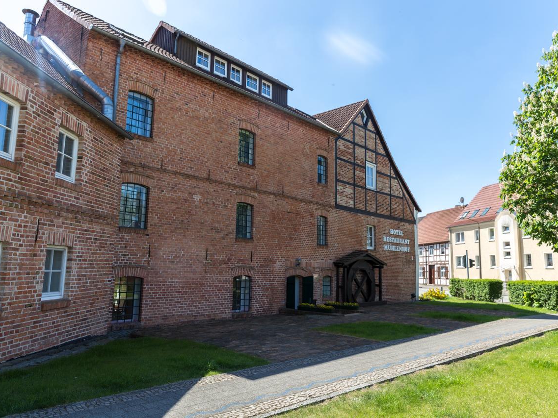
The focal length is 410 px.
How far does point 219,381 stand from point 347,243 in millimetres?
14664

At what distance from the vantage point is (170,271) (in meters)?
13.1

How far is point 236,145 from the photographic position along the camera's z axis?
15636mm

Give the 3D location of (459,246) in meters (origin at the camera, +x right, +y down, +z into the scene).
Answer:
(18.53, 3.83, 41.03)

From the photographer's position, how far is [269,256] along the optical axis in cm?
1646

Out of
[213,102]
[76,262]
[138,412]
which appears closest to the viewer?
[138,412]

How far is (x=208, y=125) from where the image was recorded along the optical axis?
48.4ft

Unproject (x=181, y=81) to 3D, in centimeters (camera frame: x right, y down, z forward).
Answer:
(-337, -441, 1413)

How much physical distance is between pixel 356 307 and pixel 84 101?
510 inches

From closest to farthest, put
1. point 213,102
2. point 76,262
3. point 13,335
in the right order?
point 13,335 < point 76,262 < point 213,102

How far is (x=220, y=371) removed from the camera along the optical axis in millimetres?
7166

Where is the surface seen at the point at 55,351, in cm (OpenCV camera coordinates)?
(-446, 285, 825)

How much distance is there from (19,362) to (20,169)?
3441 mm

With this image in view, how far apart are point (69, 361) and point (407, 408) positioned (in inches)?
231

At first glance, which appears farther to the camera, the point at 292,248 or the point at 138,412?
the point at 292,248

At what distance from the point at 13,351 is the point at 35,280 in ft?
4.26

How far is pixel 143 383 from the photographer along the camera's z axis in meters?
6.29

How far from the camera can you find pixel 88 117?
9.85 m

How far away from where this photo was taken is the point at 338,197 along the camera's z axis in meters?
20.2

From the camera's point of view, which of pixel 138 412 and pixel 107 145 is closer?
pixel 138 412

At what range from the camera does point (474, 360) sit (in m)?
7.93

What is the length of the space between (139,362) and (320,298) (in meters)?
12.0

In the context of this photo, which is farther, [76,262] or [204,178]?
[204,178]
